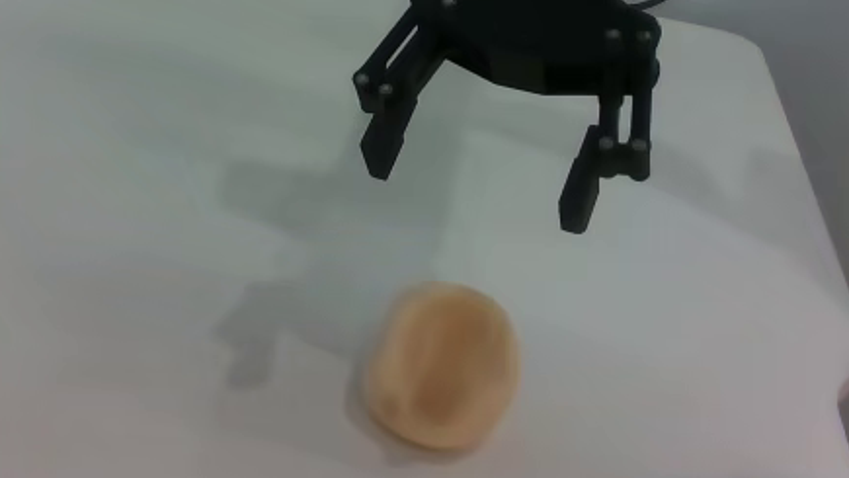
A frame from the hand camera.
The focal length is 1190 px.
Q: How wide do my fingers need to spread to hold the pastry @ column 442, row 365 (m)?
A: 0.055 metres
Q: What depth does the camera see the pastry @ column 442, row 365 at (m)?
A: 0.458 metres
